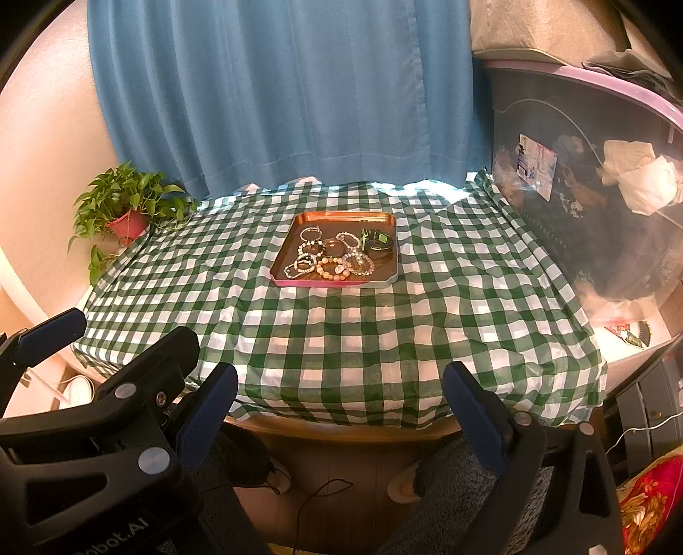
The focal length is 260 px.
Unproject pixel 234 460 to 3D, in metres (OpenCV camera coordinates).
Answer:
(-0.213, 0.346, 0.416)

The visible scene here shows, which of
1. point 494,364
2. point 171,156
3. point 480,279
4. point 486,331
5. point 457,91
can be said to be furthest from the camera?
point 171,156

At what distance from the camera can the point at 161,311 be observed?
0.492 m

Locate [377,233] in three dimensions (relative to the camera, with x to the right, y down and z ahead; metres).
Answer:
(0.081, -0.122, 0.559)

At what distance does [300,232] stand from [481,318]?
17.86 inches

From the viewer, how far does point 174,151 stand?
2.158ft

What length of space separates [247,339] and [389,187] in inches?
24.03

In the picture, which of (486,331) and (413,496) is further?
(413,496)

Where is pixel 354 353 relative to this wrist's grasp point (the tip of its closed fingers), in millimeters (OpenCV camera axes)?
(21, 60, 255)

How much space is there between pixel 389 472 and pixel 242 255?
73.8 cm

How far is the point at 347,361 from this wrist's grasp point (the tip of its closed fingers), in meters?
0.256

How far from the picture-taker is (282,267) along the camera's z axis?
1.781 feet

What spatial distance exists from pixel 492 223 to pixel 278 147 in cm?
66.0

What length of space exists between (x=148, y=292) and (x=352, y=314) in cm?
52.4

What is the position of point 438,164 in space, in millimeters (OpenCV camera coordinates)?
(289, -368, 670)

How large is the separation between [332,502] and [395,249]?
2.382ft

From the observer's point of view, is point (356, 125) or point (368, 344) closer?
point (368, 344)

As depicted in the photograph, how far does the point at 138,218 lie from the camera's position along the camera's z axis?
659 millimetres

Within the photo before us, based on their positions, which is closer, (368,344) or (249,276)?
(368,344)

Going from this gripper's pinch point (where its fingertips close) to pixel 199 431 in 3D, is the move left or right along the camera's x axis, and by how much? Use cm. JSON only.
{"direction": "left", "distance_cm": 4.5}

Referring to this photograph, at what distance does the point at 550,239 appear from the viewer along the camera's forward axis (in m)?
0.416

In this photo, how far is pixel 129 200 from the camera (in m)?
0.560

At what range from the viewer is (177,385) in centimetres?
6.9

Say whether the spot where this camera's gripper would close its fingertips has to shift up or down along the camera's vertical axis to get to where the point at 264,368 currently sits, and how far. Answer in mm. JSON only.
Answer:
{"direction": "down", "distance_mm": 85}

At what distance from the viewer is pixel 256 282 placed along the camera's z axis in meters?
0.513

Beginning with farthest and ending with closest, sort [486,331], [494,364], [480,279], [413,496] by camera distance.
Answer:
[413,496]
[480,279]
[486,331]
[494,364]

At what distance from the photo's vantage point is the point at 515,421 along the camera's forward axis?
0.063 meters
